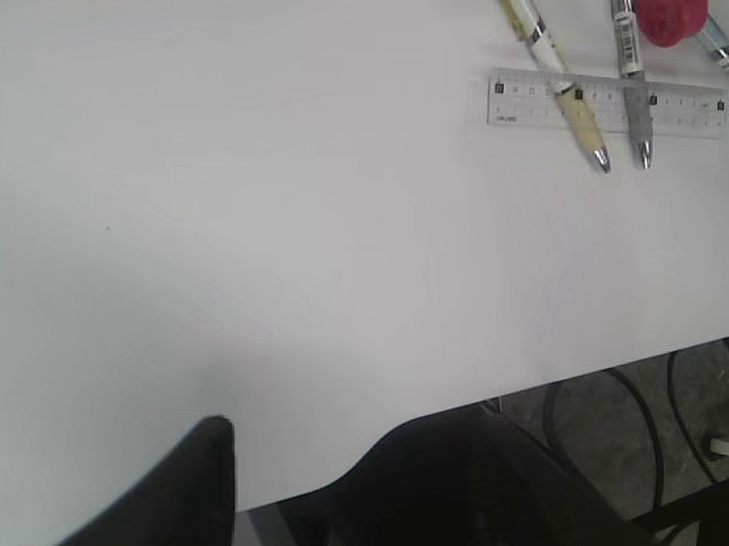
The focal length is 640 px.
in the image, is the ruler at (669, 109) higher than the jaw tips yes
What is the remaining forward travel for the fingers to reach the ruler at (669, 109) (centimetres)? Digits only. 30.4
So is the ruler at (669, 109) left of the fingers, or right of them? right
